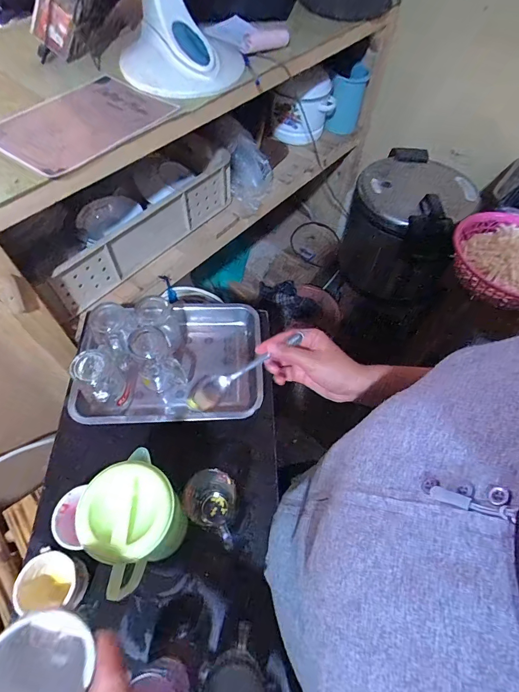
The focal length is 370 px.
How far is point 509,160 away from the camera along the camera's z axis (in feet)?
4.63

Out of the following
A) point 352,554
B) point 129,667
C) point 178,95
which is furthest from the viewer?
point 178,95

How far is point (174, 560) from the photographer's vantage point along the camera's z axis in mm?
583

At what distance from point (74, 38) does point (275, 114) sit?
59.8cm

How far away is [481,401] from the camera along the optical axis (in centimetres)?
26.3

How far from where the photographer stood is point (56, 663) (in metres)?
0.34

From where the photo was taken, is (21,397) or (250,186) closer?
(21,397)

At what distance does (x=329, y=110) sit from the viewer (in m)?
1.24

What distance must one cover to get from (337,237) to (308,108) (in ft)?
2.25

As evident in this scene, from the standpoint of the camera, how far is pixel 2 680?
0.31 m

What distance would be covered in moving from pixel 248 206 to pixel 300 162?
31.2 cm

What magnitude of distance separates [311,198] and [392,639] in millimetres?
1718

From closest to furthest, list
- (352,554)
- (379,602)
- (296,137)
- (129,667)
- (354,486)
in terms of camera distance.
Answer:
(379,602) → (352,554) → (354,486) → (129,667) → (296,137)

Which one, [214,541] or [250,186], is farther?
[250,186]

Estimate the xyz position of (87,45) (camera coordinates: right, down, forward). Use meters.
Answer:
(-0.361, -0.630, 0.778)

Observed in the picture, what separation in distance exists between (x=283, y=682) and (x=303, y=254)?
60.18 inches

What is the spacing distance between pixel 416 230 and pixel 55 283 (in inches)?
39.04

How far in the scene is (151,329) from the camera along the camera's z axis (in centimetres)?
66.6

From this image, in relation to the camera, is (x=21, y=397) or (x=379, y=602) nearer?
(x=379, y=602)

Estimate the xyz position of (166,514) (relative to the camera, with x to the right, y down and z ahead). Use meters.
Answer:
(-0.109, 0.198, 0.436)

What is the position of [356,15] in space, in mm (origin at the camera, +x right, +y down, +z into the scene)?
(339, -1156, 1298)

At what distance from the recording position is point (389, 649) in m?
0.21

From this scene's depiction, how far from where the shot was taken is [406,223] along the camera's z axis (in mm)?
1120
